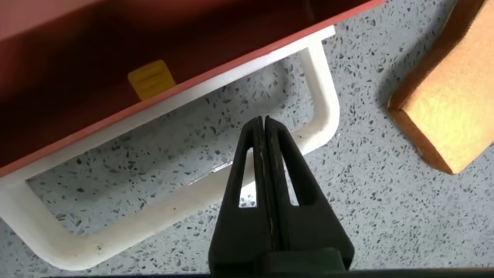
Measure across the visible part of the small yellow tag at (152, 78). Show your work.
True size ≈ 1.8 cm
Edges: (133, 88), (168, 71)
Size in pixels = sqrt((168 - 133)^2 + (88 - 71)^2) = 39 px
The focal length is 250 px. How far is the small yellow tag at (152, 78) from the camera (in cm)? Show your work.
Distance = focal length * true size / size in pixels = 250 * 1.8 / 39 = 11.5 cm
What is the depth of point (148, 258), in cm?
15.9
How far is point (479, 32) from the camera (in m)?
0.155
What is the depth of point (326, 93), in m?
0.129
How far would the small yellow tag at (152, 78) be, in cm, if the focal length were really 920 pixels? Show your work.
Distance = focal length * true size / size in pixels = 920 * 1.8 / 39 = 42.5 cm
